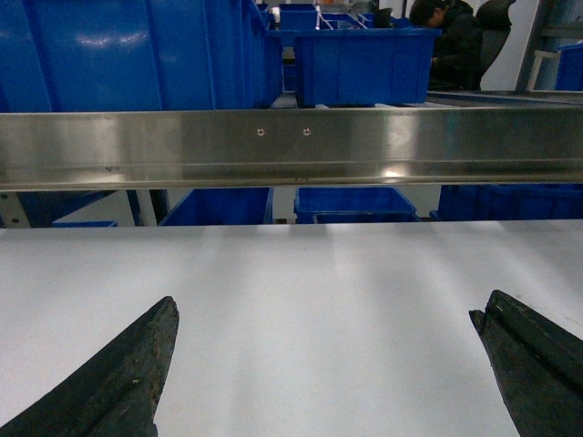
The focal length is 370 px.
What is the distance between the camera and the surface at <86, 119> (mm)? 440 mm
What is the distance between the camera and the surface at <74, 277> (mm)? 460 mm
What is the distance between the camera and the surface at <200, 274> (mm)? 463 mm
